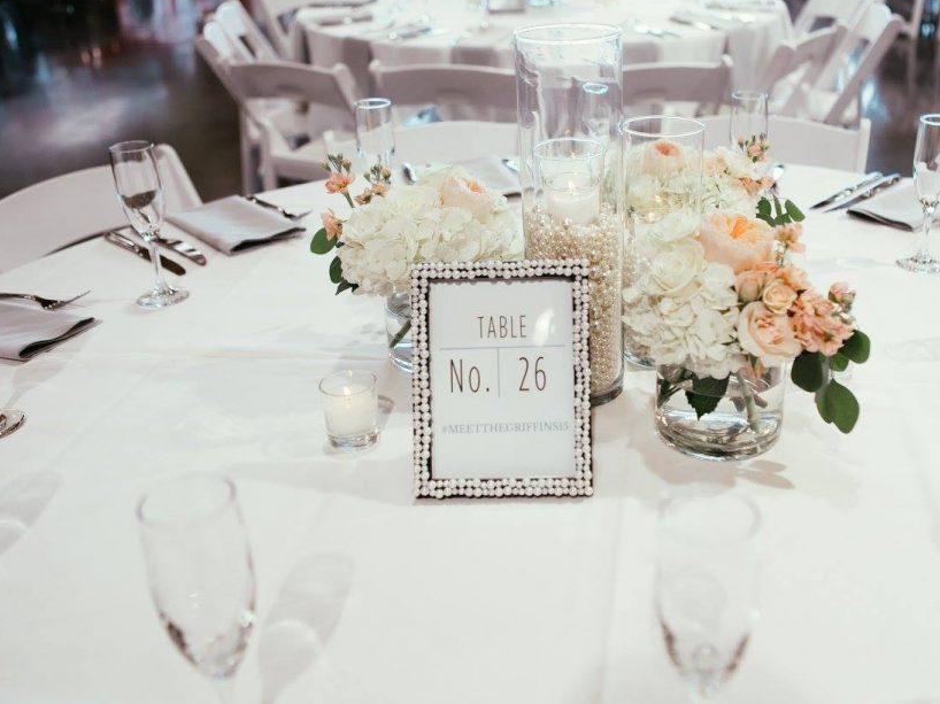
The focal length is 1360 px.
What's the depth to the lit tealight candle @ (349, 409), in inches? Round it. 49 inches
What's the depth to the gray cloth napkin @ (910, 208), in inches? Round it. 70 inches
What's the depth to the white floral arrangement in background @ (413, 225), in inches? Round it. 50 inches
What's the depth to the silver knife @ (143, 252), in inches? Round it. 67 inches
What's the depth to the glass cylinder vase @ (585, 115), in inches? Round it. 48 inches
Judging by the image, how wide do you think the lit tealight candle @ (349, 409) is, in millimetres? 52 millimetres
